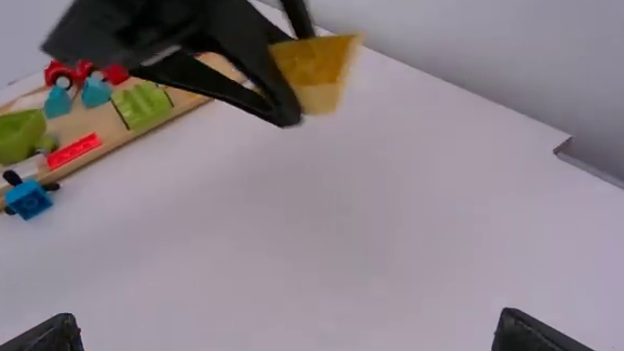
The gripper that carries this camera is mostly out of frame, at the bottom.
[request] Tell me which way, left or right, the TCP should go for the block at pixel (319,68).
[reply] Right
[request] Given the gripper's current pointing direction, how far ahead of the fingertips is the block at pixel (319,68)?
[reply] Approximately 11.7cm
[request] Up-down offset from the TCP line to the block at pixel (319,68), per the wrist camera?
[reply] 3.6cm up
